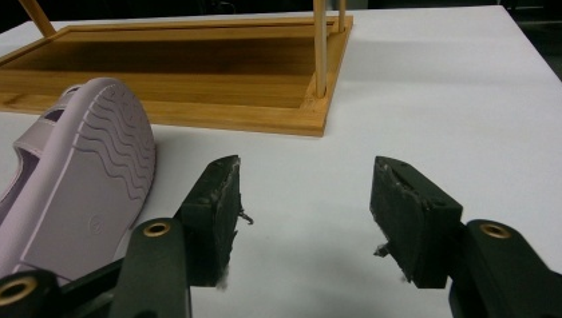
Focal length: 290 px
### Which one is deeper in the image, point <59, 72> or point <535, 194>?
point <59, 72>

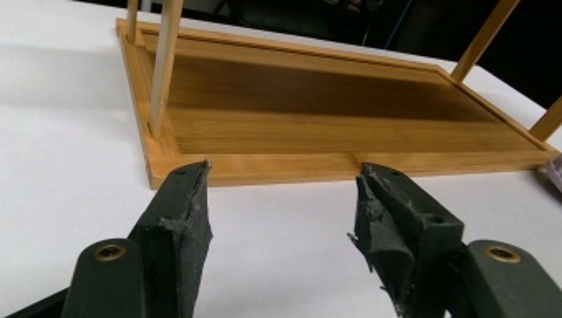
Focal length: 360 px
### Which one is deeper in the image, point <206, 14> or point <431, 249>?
point <206, 14>

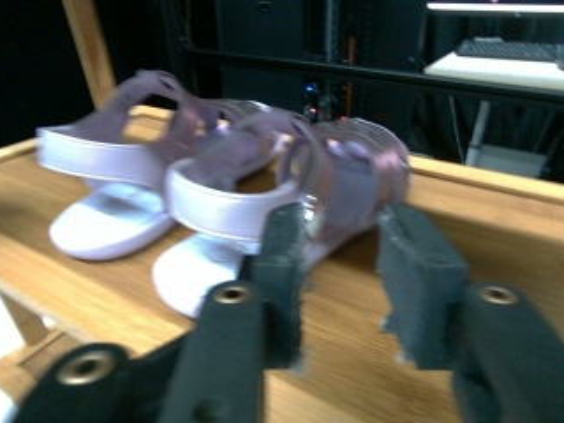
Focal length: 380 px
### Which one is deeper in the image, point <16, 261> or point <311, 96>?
point <311, 96>

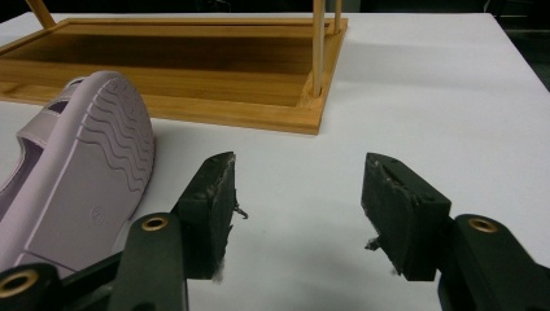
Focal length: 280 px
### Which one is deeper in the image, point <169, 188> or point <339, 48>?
point <339, 48>

